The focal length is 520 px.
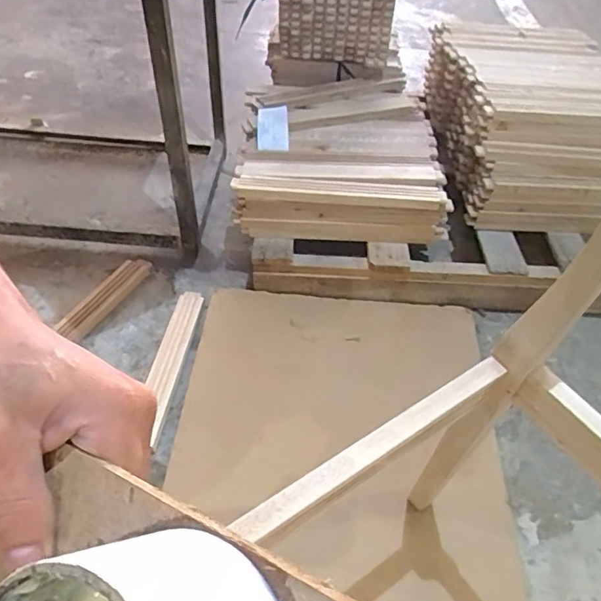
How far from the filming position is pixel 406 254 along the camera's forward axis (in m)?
1.217

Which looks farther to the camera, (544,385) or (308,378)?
(308,378)

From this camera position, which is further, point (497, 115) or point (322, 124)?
point (322, 124)

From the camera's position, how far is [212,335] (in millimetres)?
1163

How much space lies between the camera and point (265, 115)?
4.474ft

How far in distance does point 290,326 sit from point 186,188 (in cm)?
41.0

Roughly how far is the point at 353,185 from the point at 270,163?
0.663 feet

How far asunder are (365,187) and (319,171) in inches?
4.57

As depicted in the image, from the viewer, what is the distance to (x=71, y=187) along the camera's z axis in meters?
1.630

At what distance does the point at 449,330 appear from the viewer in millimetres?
1163

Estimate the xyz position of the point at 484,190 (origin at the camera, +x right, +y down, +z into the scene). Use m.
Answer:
(0.429, -0.254, 1.209)

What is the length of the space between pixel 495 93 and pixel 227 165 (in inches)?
33.71

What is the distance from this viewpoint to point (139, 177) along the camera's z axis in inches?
64.87

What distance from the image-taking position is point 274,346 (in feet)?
3.738

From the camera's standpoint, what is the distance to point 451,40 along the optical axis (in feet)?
5.393

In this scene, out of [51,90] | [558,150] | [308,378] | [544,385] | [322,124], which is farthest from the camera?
[51,90]

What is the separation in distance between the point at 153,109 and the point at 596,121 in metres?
1.514

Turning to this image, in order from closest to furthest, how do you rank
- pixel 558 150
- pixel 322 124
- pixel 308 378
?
1. pixel 308 378
2. pixel 558 150
3. pixel 322 124

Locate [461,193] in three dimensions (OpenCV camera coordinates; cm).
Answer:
(43.1, -28.6, 139.5)

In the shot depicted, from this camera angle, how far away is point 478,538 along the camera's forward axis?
845 millimetres

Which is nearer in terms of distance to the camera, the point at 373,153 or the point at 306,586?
the point at 306,586

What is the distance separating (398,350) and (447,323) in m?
0.145

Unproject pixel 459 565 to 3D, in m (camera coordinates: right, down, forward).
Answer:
(0.258, 0.432, 0.811)
